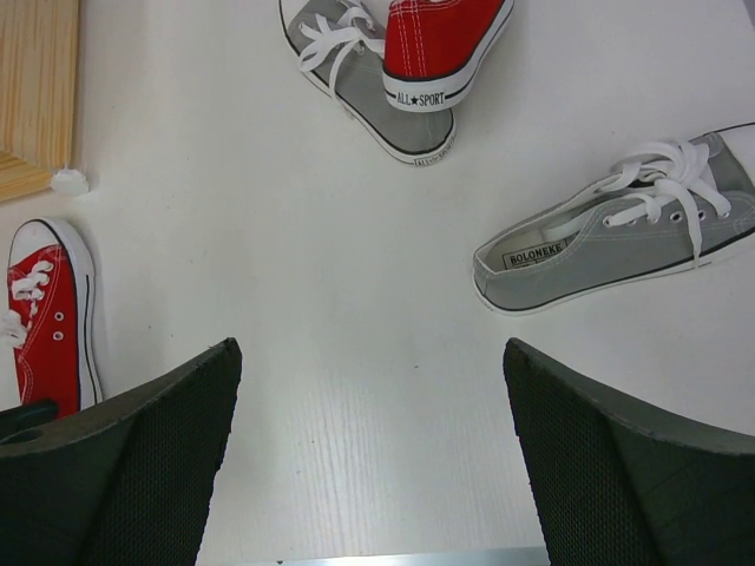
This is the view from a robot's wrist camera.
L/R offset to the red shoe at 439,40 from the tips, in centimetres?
Something like 4.6cm right.
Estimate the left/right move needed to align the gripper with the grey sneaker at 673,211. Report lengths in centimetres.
Maybe 20.4cm right.
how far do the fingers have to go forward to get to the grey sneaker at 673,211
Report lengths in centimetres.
I'd say 15.5cm.
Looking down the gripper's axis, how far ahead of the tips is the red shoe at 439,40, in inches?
Something like 9.3in.
